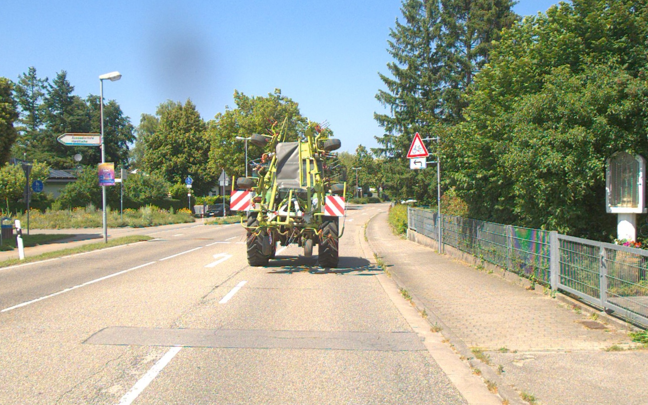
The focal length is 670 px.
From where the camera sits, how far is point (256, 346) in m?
7.36

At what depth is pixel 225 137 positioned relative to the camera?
59.2m

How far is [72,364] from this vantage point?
21.2ft

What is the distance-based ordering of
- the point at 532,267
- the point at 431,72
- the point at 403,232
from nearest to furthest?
the point at 532,267, the point at 403,232, the point at 431,72

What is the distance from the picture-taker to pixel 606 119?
10.7 meters

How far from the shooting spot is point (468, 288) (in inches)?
483

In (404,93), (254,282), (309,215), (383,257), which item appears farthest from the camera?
(404,93)

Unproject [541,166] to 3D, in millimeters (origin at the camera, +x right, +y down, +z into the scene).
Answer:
(3605, -570, 11273)

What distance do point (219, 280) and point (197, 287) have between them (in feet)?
4.08

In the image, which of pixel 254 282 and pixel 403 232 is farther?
pixel 403 232

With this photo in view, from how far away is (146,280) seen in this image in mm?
13844

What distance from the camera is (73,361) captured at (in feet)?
21.8

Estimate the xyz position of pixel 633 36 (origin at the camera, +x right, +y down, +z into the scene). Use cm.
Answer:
(519, -264, 1142)

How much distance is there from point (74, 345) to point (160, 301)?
11.3 feet

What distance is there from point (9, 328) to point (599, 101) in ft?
30.4

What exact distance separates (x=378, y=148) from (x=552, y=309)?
44.8 meters

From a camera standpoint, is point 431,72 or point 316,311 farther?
point 431,72

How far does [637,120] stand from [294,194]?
7.75m

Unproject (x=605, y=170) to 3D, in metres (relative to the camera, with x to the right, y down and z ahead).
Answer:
(4.49, -0.48, 10.89)

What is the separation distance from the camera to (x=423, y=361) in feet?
22.0

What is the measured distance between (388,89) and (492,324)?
4776 cm

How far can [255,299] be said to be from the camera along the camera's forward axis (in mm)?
11149

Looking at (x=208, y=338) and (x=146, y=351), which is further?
(x=208, y=338)
